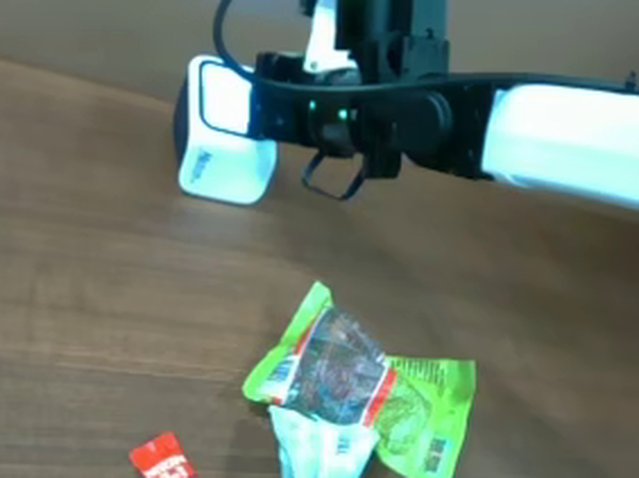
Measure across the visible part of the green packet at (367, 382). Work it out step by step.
Real span ~ 16.0 cm
Endpoints: (282, 340), (463, 430)
Span in pixels = sqrt((463 - 282)**2 + (430 - 340)**2) = 202 px
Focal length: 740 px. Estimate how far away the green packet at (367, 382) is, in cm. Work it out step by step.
Distance = focal length * real span / span in pixels = 740 * 16.0 / 202 = 58.6 cm
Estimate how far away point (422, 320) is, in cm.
71.9
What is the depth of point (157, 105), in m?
0.791
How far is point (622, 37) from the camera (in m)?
0.852
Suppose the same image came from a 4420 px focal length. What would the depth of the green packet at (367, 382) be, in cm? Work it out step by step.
Distance = focal length * real span / span in pixels = 4420 * 16.0 / 202 = 350.1 cm
